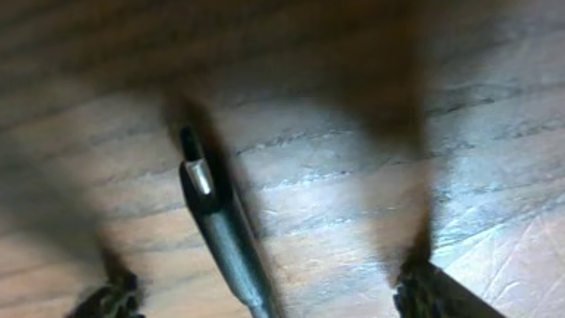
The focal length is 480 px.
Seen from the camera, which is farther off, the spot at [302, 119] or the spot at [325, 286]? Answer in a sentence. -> The spot at [325, 286] is the more distant one.
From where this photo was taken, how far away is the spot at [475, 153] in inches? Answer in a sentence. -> The camera is 2.9 in from the spot at [475, 153].
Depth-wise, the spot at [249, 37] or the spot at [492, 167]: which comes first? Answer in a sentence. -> That's the spot at [249, 37].
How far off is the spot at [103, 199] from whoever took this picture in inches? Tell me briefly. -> Around 3.0 in.
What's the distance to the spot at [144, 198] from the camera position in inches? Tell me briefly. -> Around 3.0 in.
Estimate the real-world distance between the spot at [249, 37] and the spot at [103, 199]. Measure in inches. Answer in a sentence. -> That's roughly 1.5 in.
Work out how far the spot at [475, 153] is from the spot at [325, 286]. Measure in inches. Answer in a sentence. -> It comes to 1.7 in.
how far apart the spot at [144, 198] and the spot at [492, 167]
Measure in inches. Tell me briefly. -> ~2.1 in
